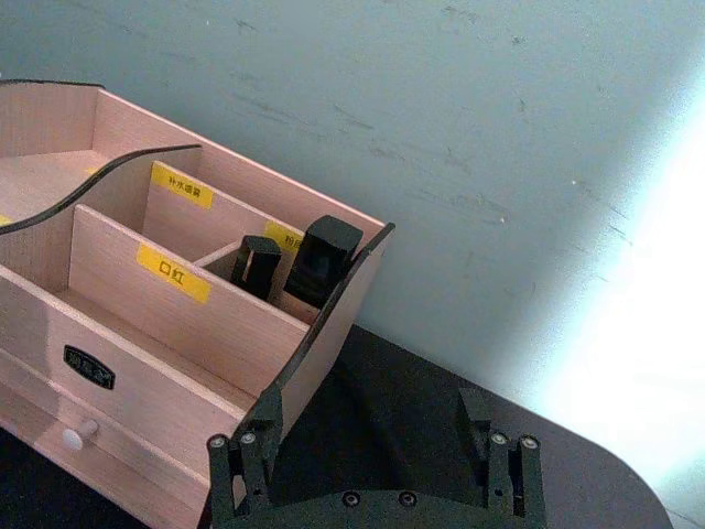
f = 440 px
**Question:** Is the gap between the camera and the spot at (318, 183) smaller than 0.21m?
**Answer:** no

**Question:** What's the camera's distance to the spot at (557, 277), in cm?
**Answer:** 38.0

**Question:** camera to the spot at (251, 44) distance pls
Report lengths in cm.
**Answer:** 38.7

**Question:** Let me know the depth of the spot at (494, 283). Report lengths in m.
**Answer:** 0.398

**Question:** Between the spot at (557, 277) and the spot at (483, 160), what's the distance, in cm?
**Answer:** 12.3

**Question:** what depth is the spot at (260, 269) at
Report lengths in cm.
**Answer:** 25.2

